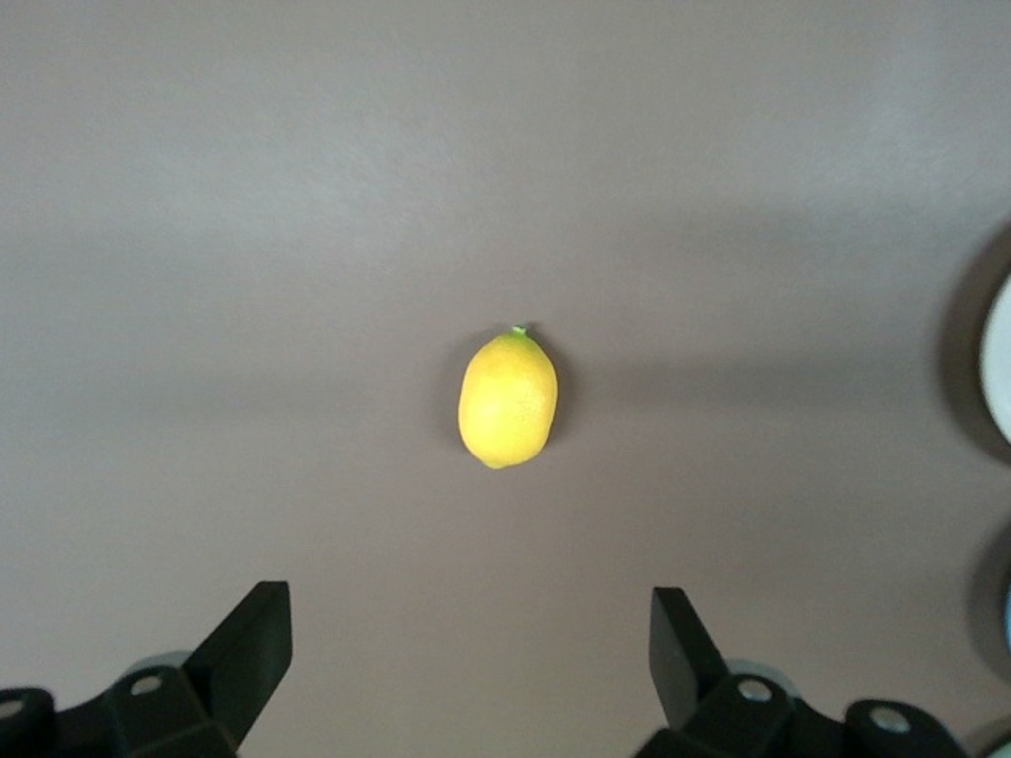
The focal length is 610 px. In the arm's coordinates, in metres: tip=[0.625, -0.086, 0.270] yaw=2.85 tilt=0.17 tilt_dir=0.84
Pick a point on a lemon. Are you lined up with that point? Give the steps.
Lemon: pixel (511, 382)
Spot straight below the gripper: (519, 400)
Gap right in the image ≈ -0.005 m
Gap up in the image ≈ 0.010 m
Image right, in the arm's axes = (cos(yaw), sin(yaw)) = (cos(2.85), sin(2.85)) = (-0.958, 0.287)
Image up, in the arm's axes = (-sin(yaw), cos(yaw)) = (-0.287, -0.958)
Move = gap right * image right + gap up * image up = -0.005 * (-0.958, 0.287) + 0.010 * (-0.287, -0.958) = (0.002, -0.011) m
Target = tip + move = (0.625, -0.086) + (0.002, -0.011) = (0.627, -0.097) m
Distance to move = sqrt(0.002^2 + (-0.011)^2) = 0.011 m
Lined up (within 0.02 m)? 0.011 < 0.02, so yes
